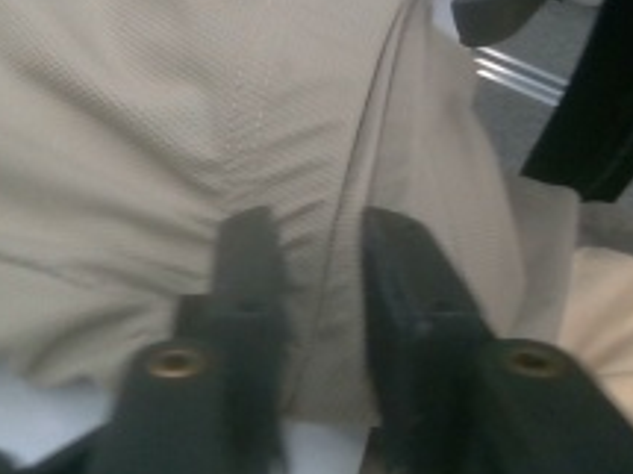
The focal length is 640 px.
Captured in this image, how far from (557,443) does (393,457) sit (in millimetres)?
24

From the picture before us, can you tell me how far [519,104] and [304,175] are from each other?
1244 millimetres

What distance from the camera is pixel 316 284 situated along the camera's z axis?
0.103 meters

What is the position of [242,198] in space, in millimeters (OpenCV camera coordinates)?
(-13, -7, 114)

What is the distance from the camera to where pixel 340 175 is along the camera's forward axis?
0.365 ft

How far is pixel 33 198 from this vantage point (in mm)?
110

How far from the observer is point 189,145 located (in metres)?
0.116

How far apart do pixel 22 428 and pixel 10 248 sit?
0.029m

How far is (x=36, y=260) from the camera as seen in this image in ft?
0.333

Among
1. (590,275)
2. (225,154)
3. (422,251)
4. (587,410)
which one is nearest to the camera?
(587,410)

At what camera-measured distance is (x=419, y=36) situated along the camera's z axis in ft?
0.458

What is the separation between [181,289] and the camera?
0.104m

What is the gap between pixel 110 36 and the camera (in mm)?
130

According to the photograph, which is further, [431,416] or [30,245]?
[30,245]

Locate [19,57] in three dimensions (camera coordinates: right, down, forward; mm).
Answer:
(-61, -37, 124)

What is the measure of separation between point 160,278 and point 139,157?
2.8 centimetres

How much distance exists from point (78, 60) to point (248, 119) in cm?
3.9

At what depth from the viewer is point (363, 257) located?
97mm

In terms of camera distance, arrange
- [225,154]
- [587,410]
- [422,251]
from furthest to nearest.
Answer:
[225,154]
[422,251]
[587,410]

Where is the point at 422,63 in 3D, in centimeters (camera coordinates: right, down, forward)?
(2.2, -3.7, 13.7)

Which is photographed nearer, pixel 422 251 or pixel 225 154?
pixel 422 251

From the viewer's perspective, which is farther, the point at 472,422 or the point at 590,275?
the point at 590,275

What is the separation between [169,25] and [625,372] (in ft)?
0.696
